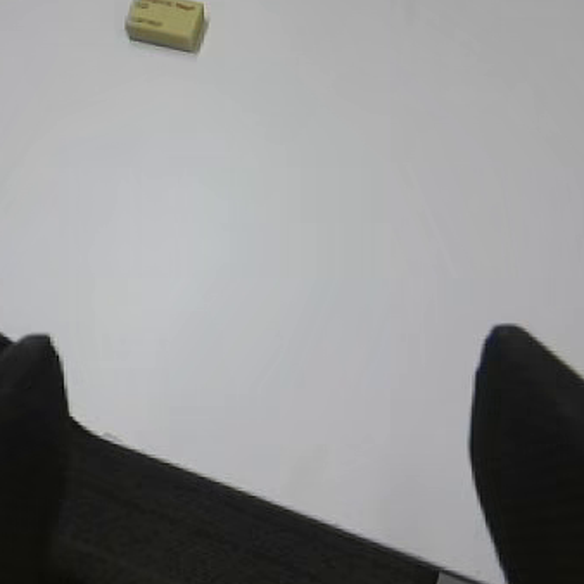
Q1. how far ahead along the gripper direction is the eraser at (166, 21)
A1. 286 millimeters

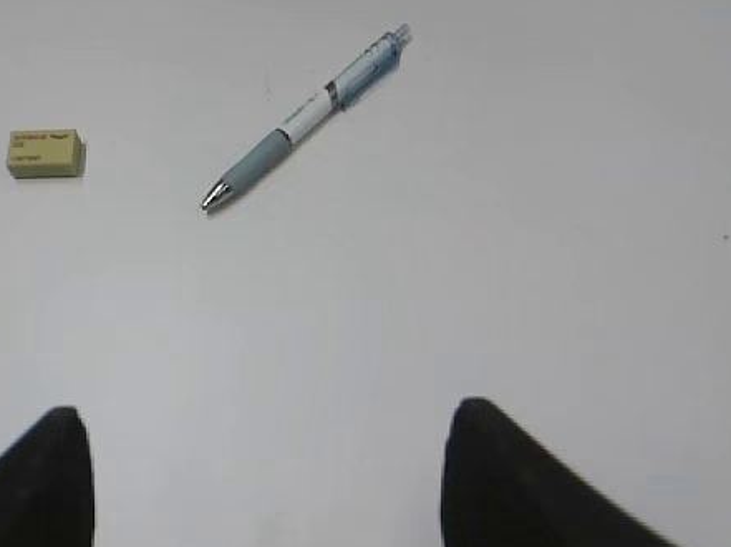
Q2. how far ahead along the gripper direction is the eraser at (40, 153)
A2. 283 millimeters

